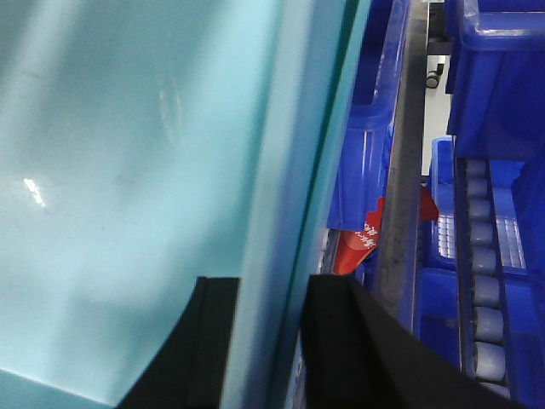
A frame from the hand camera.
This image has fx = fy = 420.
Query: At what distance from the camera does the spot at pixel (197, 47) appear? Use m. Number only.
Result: 0.194
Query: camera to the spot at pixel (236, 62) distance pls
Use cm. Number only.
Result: 19.4
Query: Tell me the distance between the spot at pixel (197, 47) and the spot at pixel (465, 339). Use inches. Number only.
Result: 13.9
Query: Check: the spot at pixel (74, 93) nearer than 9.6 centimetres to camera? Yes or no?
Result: no
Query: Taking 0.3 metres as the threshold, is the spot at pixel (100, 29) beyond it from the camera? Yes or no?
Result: no
